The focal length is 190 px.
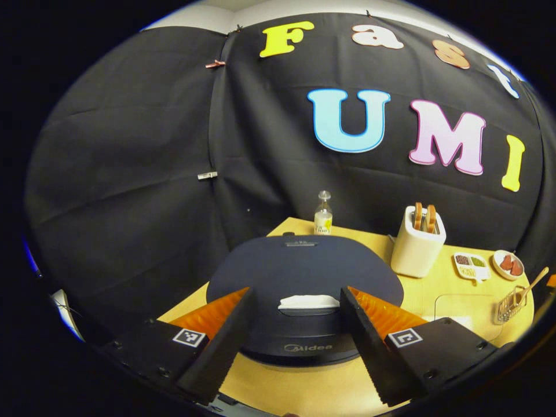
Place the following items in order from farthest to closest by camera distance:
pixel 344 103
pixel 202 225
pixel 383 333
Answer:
pixel 202 225 > pixel 344 103 > pixel 383 333

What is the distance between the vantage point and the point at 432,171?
1.667ft

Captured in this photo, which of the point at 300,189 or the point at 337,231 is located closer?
the point at 337,231

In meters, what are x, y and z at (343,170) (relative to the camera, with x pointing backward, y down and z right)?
(-0.679, -0.171, 0.255)

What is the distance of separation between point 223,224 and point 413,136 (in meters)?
1.035

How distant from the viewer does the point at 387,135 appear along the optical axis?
1.822ft

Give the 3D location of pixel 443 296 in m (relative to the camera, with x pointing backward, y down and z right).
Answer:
(-0.287, 0.269, 0.433)

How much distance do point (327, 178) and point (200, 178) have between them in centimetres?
60.8

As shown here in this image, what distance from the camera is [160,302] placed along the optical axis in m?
0.647

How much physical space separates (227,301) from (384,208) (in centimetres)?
69.7

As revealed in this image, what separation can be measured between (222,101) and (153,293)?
113.4cm

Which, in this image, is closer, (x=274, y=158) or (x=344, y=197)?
(x=344, y=197)

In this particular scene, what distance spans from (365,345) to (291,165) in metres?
0.765

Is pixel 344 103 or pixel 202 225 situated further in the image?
pixel 202 225

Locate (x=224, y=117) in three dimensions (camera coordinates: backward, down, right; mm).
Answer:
(-847, -546, -298)

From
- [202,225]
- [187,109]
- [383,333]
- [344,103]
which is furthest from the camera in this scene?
[202,225]

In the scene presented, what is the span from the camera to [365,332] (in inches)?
2.83

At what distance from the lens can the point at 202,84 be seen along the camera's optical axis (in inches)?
28.14

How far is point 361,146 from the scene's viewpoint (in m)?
0.614

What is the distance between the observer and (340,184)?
27.58 inches

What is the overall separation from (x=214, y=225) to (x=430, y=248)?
0.977 m

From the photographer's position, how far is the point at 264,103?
2.412ft

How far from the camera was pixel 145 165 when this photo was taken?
0.592 metres
